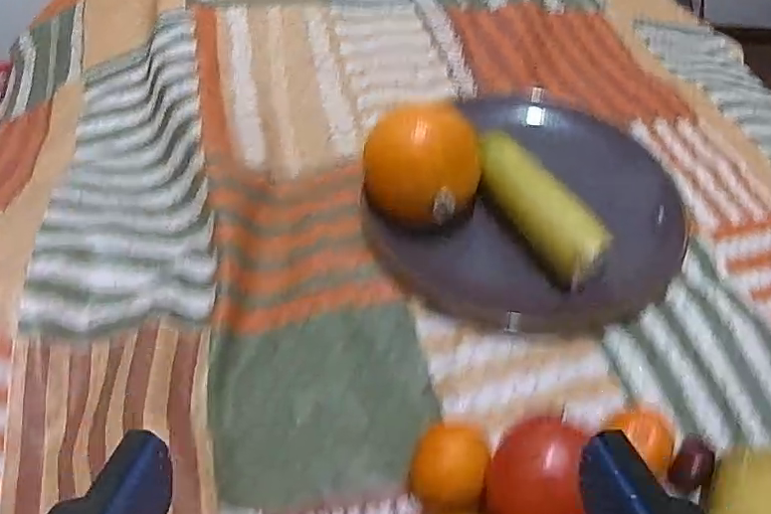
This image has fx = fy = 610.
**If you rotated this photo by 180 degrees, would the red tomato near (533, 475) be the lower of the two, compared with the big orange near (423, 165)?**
No.

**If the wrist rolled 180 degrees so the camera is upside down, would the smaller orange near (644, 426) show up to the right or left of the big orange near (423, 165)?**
Left.

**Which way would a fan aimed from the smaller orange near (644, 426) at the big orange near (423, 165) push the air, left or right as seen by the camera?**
Left.

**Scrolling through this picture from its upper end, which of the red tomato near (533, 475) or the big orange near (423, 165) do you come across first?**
The big orange.

